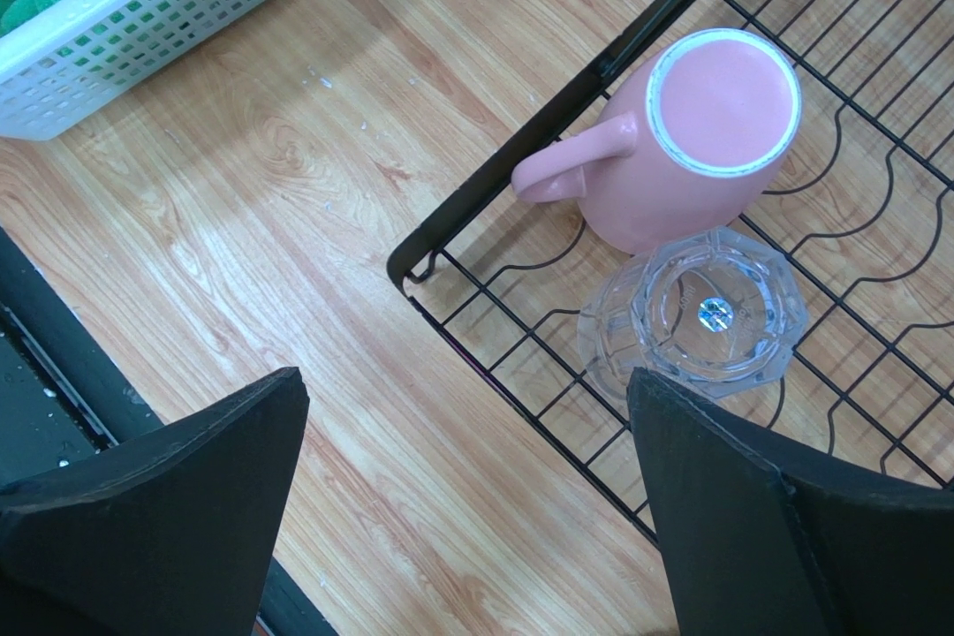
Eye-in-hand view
Where, right or left, would the pink ceramic mug seen at column 673, row 162 be in a left-right mirrored copy of the picture?
A. right
B. left
-> B. left
Turning the photo upside down by spinning it 180 degrees, on which side would the dish rack seen at column 897, row 213 appear, left or right?
A. left
B. right
-> A. left
